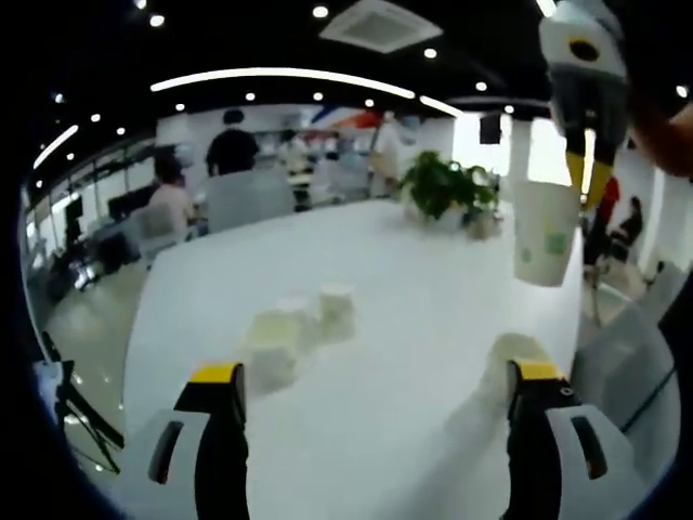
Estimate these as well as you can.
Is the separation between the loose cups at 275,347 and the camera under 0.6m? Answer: Yep
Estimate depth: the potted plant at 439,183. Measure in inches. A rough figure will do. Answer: 29in
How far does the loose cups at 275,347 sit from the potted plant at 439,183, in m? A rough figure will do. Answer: 0.71m
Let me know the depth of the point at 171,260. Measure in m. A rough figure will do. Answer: 0.62m
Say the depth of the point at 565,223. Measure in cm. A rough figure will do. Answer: 13cm
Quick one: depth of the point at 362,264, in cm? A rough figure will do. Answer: 59cm
